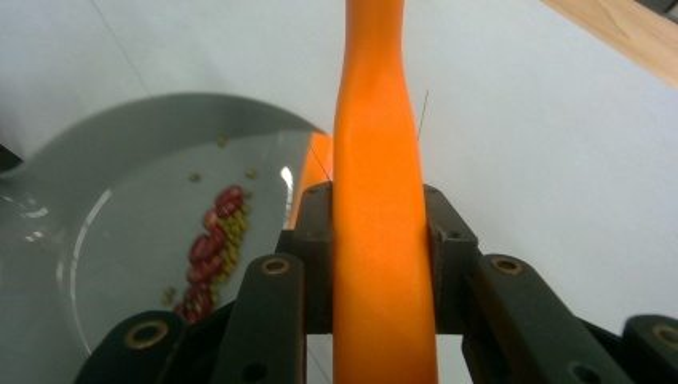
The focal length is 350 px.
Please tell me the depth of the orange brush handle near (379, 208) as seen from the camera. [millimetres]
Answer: It's 84 millimetres away.
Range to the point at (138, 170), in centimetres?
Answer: The point at (138, 170) sits about 21.2 centimetres away.
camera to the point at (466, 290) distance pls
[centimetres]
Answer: I'd say 7.6 centimetres.
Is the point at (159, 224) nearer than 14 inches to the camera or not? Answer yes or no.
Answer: yes
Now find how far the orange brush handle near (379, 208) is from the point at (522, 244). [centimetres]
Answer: My estimate is 14.6 centimetres.
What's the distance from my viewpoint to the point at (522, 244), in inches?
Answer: Looks like 7.6 inches.
